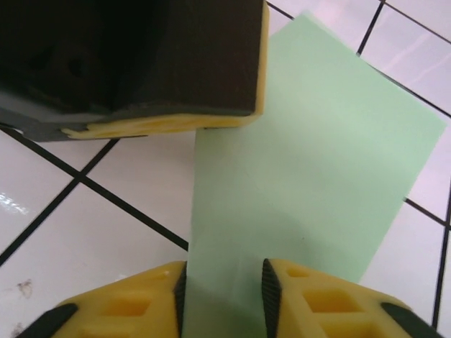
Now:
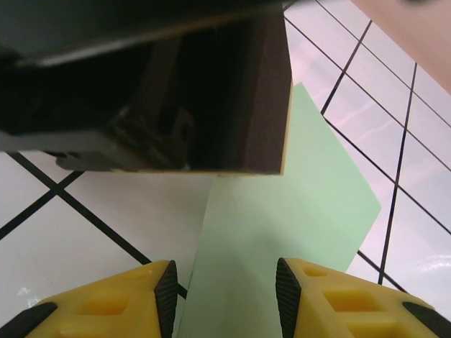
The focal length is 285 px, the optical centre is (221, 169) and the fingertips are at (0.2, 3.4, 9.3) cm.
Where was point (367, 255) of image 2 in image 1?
[422, 205]
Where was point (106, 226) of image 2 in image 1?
[134, 209]
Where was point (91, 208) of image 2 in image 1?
[115, 191]
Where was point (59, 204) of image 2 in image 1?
[83, 191]
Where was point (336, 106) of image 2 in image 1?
[378, 47]
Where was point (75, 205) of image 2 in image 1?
[99, 190]
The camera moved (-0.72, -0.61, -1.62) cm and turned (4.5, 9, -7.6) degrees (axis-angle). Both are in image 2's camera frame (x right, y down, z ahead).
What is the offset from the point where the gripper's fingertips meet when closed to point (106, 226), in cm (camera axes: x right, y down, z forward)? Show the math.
In image 1: (134, 209)
Lens distortion: small
With the camera's turn undone = (134, 209) rotated by (-4.5, -9, 7.6) degrees = (74, 220)
Disparity in x = 74 - 106 = -32 px
Pixels from centre = 74 - 221 = -147 px
Depth = (focal length × move right - pixels from centre × move ahead) / disparity = (285 × (-0.72) - (-147) × (-1.62)) / (-32) = (-205.2 - 238.14) / (-32) = -443.34 / (-32) = 13.9 cm
Right of the camera = (x - centre x) × depth / focal length = (106 - 221) × 13.9 / 285 = -5.6 cm
Down from the camera = (y - centre y) × depth / focal length = (226 - 169) × 13.9 / 285 = 2.8 cm
Offset = (right, down, depth) - fingertips = (-5.6, 2.8, 13.9) - (0.2, 3.4, 9.3) = (-5.8, -0.6, 4.6) cm
Is that point where the fingertips would close? no
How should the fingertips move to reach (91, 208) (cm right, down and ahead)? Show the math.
In image 1: (115, 191)
Lens distortion: small
With the camera's turn undone = (115, 191) rotated by (-4.5, -9, 7.6) degrees = (56, 198)
Disparity in x = 56 - 91 = -35 px
Pixels from centre = 56 - 221 = -165 px
Depth = (focal length × move right - pixels from centre × move ahead) / disparity = (285 × (-0.72) - (-165) × (-1.62)) / (-35) = (-205.2 - 267.3) / (-35) = -472.5 / (-35) = 13.5 cm
Right of the camera = (x - centre x) × depth / focal length = (91 - 221) × 13.5 / 285 = -6.2 cm
Down from the camera = (y - centre y) × depth / focal length = (208 - 169) × 13.5 / 285 = 1.8 cm
Offset = (right, down, depth) - fingertips = (-6.2, 1.8, 13.5) - (0.2, 3.4, 9.3) = (-6.4, -1.6, 4.2) cm
Is that point where the fingertips would close? no
